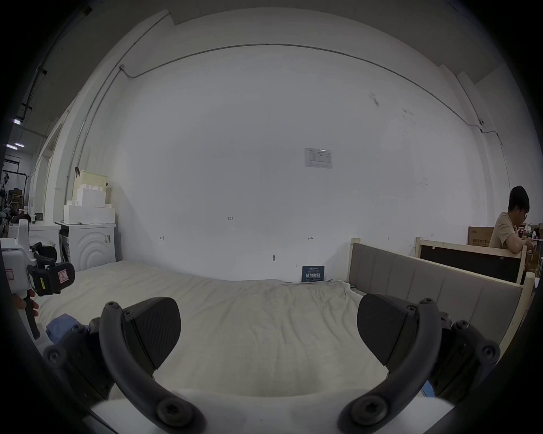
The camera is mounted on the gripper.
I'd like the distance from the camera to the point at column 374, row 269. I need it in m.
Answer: ~0.750 metres.
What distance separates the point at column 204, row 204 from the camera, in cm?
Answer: ~120.3 centimetres.
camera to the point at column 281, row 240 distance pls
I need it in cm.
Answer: ~119.4 centimetres.
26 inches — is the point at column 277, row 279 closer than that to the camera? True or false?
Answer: False.
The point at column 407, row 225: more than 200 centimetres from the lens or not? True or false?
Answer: False.
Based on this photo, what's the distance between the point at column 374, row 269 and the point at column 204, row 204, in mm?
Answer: ~1260 millimetres.
